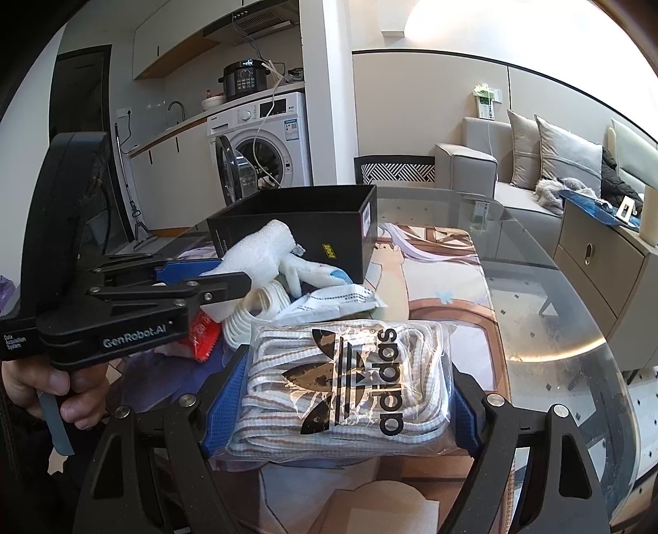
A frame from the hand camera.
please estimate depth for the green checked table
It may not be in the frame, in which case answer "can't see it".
can't see it
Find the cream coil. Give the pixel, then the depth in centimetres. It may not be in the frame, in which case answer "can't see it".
(243,325), 17.9 cm
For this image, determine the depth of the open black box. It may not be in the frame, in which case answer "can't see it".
approx. 23.1 cm
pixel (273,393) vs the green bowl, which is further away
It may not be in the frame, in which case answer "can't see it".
can't see it
